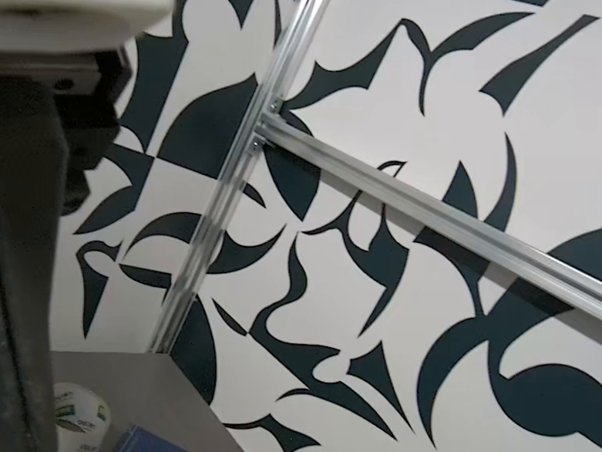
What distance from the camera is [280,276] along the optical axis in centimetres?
79.7

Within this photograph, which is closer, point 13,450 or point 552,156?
point 13,450

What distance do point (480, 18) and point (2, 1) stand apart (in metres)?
0.697

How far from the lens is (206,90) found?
791 mm

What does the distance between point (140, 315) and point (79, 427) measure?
309 millimetres

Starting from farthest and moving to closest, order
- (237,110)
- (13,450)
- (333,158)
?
1. (237,110)
2. (333,158)
3. (13,450)

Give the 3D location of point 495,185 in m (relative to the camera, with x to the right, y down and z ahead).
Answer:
(0.211, -0.036, 0.637)

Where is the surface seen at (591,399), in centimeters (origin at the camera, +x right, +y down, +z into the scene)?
(27.9, 16.3, 54.0)

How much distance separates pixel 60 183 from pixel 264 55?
748mm

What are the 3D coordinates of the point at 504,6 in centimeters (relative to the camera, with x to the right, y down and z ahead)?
(22.2, -22.6, 67.5)

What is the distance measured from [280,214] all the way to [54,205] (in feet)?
2.280

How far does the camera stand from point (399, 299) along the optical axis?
678 mm

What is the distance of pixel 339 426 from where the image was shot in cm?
68.7

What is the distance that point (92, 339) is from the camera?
820 millimetres

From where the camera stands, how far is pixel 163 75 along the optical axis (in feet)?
2.411

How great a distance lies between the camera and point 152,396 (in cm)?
72.5

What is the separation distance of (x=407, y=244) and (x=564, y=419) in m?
0.250

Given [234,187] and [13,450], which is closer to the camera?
[13,450]

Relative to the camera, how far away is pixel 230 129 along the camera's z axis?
84.9cm

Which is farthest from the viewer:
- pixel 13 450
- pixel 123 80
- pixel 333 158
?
pixel 333 158

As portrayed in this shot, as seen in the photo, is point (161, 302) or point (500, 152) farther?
point (161, 302)

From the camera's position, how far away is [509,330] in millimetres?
597

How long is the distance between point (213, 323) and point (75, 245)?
10.24 inches
